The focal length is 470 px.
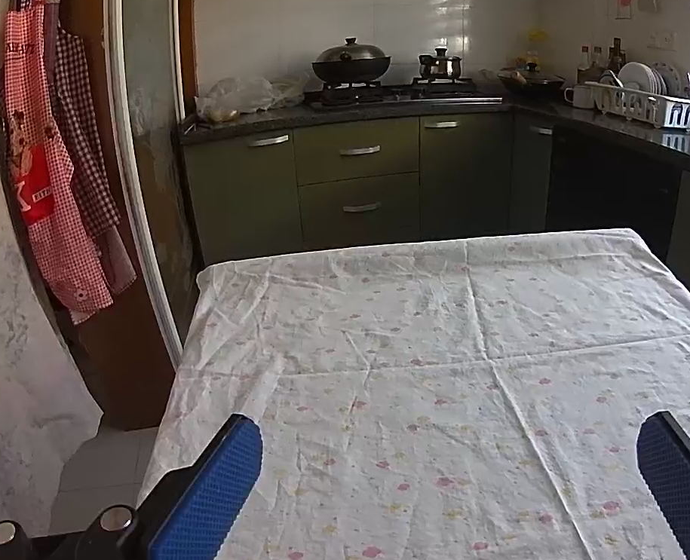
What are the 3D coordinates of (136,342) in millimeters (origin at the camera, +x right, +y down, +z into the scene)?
(-593, 166, 1204)

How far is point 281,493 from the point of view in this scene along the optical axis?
31.3 centimetres

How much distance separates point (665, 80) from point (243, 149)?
1590mm

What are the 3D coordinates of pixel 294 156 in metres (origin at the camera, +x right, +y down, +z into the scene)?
(-0.189, -0.434, 1.606)

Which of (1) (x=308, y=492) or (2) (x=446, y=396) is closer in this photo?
(1) (x=308, y=492)

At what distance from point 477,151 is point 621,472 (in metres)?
1.586

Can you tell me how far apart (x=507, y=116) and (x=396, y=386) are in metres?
1.557

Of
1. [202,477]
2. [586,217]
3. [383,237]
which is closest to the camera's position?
[202,477]

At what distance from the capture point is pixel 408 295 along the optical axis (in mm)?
543

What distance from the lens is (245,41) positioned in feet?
5.989

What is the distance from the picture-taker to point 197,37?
178.3 centimetres

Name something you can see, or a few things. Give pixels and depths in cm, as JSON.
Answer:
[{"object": "table", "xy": [449, 400], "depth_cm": 37.9}]

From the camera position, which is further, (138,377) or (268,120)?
(268,120)

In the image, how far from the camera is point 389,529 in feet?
0.902

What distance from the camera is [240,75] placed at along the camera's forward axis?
1.883 meters

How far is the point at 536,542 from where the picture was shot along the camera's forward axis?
0.245m

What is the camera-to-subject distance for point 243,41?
1.824 m

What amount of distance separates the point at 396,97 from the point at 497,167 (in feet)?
1.598
